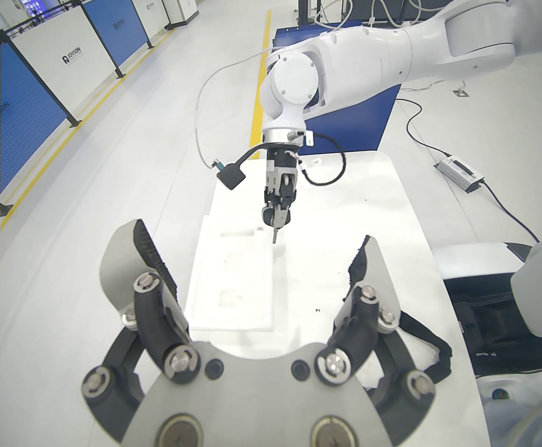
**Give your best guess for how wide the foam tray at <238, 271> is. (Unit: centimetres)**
The foam tray at <238, 271> has a width of 19.8 cm.

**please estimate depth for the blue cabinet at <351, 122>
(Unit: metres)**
The estimated depth of the blue cabinet at <351, 122> from the camera is 0.681 m.

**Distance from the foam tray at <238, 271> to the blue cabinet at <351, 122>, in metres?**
A string stretched from the blue cabinet at <351, 122> to the foam tray at <238, 271> would measure 0.623 m.

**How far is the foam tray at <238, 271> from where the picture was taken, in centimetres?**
The foam tray at <238, 271> lies at roughly 49.7 cm from the camera.

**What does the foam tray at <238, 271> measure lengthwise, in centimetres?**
The true length of the foam tray at <238, 271>, not its pixel size, is 27.9 cm.

